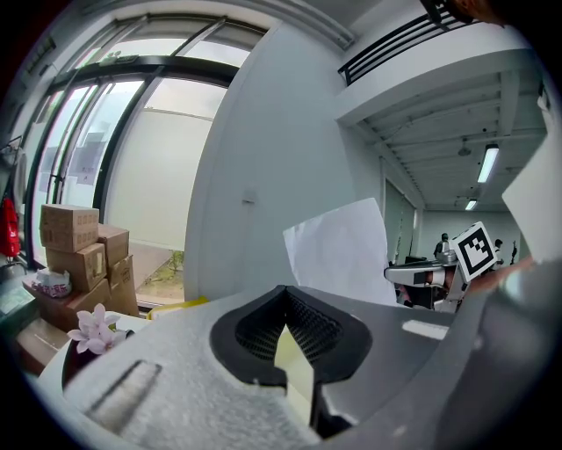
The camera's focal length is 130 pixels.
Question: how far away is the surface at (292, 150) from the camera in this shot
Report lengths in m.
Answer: 1.027 m

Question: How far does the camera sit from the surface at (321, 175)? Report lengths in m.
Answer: 1.176 m

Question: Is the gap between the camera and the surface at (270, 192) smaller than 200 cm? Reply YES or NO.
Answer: YES

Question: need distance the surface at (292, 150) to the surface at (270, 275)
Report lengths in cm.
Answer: 102.4 cm

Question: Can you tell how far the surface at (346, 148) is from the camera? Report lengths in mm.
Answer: 1355 mm

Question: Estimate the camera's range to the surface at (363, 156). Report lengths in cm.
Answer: 153.4 cm

